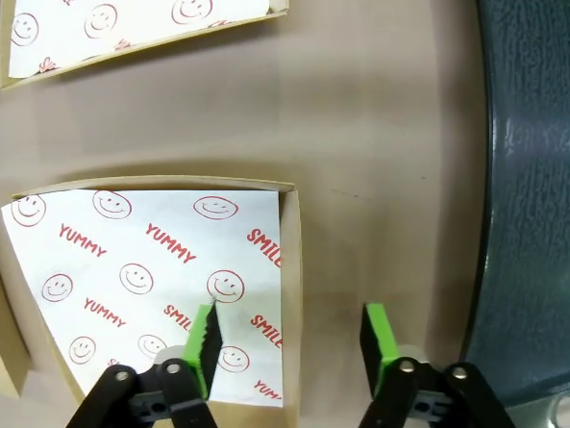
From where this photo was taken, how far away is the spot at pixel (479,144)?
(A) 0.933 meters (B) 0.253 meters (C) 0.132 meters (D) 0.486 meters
C
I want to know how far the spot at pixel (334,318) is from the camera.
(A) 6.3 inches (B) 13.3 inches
A
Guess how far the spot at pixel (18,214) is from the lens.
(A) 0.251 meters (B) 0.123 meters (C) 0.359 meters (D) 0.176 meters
B
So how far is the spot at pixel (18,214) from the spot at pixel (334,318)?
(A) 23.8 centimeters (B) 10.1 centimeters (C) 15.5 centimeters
C
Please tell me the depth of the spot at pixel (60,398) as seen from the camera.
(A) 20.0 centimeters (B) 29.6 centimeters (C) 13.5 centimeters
A
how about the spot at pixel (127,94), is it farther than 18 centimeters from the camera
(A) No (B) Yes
A
